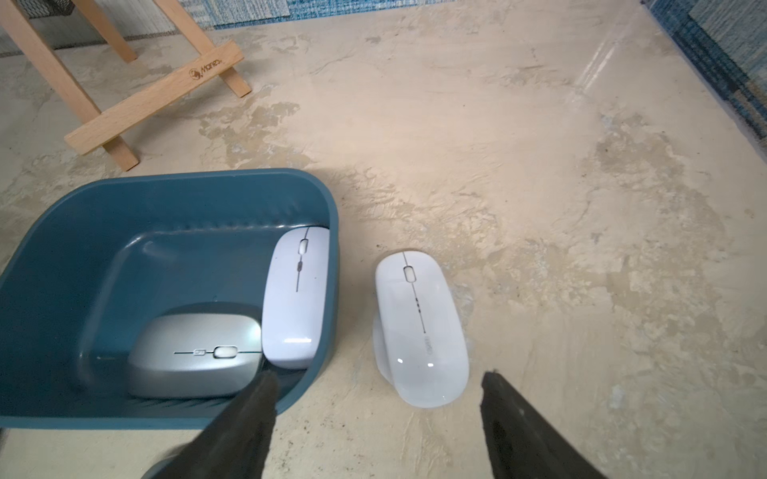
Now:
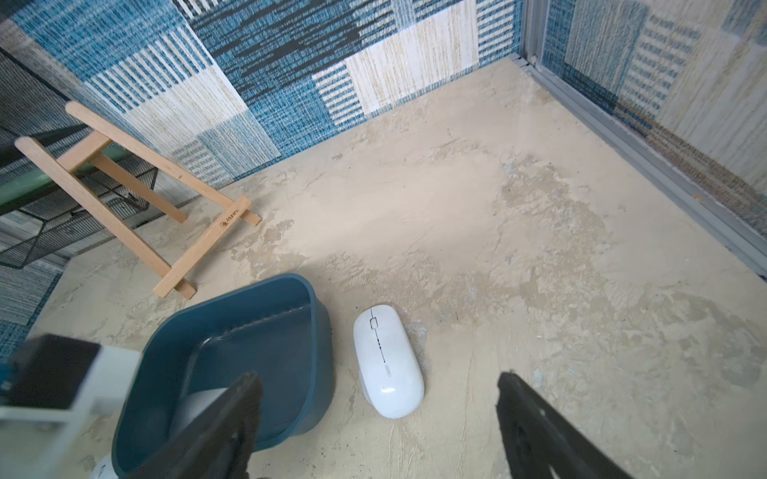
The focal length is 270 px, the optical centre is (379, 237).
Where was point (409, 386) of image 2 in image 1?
[452, 372]
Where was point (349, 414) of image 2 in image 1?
[351, 384]
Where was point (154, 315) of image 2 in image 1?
[68, 179]
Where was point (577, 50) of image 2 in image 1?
[718, 1]
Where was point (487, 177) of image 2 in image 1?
[579, 126]
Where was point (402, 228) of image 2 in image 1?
[455, 158]
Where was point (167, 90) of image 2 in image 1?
out of view
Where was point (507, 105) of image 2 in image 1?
[615, 43]
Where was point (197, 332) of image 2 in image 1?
[134, 218]
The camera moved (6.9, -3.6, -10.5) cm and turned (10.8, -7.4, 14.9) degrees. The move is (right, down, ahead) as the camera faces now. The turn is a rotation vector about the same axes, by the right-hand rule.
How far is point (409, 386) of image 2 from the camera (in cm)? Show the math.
Match in image 1: (452, 372)
Lens distortion: small, but non-square pixels can throw off triangulation
Depth ≈ 26.2 cm
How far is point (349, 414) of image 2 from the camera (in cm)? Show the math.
Match in image 1: (351, 384)
Lens distortion: small, but non-square pixels can throw off triangulation
Depth ≈ 29.0 cm
